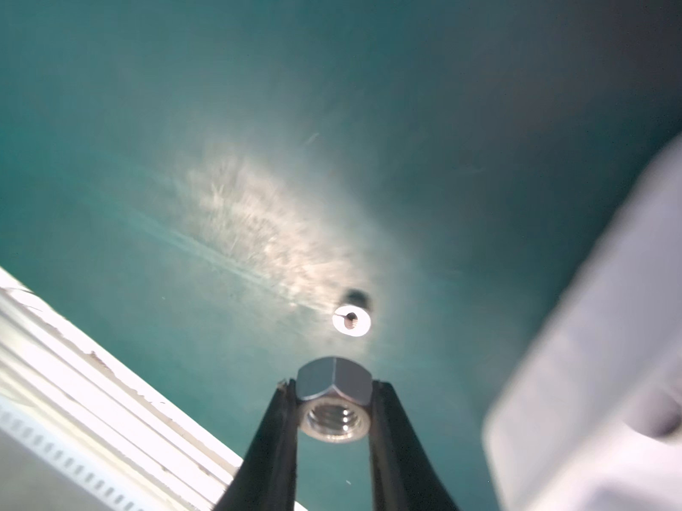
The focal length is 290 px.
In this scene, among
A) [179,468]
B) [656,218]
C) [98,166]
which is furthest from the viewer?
[179,468]

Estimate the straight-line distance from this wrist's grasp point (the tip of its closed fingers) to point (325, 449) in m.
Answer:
0.147

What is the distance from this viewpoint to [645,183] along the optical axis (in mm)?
144

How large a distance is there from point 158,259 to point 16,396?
19.0cm

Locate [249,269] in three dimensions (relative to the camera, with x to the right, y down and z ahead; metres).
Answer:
(-0.057, 0.008, 0.173)

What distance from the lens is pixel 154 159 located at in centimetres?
15.5

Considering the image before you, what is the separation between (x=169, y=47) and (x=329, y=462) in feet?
0.884

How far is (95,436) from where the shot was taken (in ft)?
0.748

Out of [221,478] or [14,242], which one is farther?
[221,478]

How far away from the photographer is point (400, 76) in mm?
138

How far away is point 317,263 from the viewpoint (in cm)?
17.0

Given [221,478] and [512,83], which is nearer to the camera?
[512,83]

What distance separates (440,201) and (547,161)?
0.170 feet

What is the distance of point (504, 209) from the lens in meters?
0.155

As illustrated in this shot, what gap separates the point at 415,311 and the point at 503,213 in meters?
0.068

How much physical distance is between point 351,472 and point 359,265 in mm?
157

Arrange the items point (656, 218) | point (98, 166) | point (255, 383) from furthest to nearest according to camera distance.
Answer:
point (255, 383)
point (98, 166)
point (656, 218)

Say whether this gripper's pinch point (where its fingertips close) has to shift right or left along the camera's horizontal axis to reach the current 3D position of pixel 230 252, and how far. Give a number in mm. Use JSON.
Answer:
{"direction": "left", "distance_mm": 61}

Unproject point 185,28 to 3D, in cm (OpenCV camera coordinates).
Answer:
(-7.8, -10.5, 13.4)

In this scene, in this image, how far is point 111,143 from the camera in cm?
15.3

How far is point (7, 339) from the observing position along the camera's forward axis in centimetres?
20.2

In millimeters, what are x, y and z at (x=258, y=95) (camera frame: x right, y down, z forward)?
(-43, -77, 143)

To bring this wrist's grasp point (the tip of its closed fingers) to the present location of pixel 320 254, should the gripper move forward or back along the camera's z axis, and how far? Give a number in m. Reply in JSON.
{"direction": "forward", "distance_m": 0.072}

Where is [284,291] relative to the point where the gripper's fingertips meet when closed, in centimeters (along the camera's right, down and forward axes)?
(-2.9, -2.7, 8.0)

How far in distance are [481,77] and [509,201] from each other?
58mm

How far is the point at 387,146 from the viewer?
0.148 meters

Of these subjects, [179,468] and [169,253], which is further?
[179,468]
